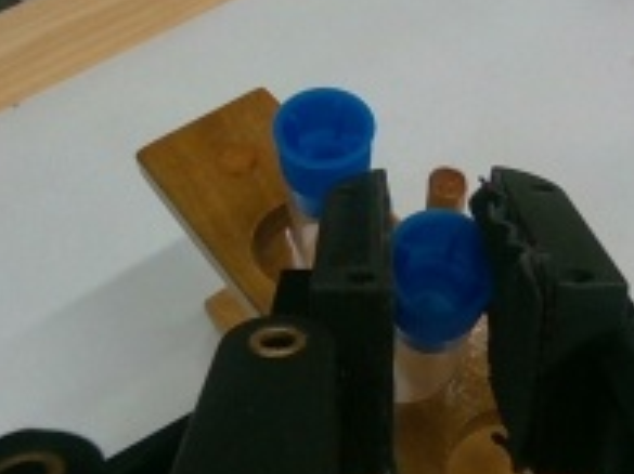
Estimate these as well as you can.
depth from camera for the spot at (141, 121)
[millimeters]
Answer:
It's roughly 292 mm from the lens.
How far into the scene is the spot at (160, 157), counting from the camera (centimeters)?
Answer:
Around 16.2 cm.
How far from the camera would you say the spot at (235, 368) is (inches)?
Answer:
2.7 in.
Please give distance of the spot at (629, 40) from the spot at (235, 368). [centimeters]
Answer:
I'd say 28.3 cm.
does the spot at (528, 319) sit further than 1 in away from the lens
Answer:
Yes.
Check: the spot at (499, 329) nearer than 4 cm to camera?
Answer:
No.
